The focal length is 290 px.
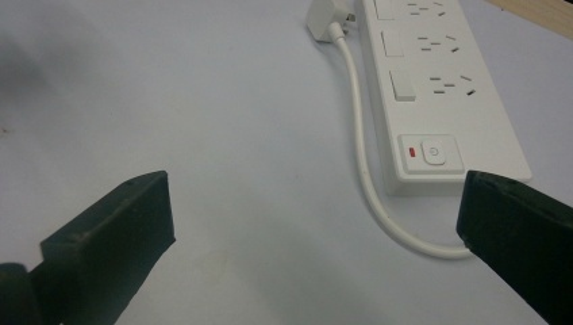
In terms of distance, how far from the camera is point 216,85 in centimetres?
25.2

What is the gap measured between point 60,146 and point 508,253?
0.915 ft

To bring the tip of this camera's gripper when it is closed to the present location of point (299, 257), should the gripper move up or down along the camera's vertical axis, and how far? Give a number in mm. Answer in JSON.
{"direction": "down", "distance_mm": 54}

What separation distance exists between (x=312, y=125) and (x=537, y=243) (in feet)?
0.574

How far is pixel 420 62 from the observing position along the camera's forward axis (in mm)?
227

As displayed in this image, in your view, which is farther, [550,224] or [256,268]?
[256,268]

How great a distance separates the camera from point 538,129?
0.739 feet

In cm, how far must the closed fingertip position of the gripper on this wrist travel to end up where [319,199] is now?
9.3

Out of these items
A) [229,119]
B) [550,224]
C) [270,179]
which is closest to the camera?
[550,224]

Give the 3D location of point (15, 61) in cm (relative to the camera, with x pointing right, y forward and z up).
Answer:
(-24.9, 26.9, 9.2)

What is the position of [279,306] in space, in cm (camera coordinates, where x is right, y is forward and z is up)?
(-0.4, 17.2, -8.5)

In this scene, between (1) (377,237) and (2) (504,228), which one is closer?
(2) (504,228)

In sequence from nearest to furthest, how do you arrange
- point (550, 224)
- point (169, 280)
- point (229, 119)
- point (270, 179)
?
point (550, 224) → point (169, 280) → point (270, 179) → point (229, 119)

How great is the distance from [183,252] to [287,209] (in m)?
0.073

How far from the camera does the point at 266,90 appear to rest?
24.9 centimetres

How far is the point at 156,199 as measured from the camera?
0.080m

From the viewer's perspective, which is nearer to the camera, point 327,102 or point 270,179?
point 270,179

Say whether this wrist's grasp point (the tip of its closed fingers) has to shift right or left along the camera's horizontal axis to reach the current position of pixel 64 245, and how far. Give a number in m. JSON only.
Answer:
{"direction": "left", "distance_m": 0.050}

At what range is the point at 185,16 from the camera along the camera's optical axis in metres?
0.295

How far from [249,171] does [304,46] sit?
0.135 meters

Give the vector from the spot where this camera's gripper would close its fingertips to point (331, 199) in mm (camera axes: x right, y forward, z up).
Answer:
(23, 90, -19)

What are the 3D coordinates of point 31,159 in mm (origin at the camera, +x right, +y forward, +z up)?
(-193, 221, 2)

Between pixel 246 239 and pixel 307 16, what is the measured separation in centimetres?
21.2

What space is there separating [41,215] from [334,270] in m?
0.201

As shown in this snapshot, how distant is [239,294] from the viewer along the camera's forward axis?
176 mm

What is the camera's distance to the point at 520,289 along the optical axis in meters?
0.072

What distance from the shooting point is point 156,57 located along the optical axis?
0.883 feet
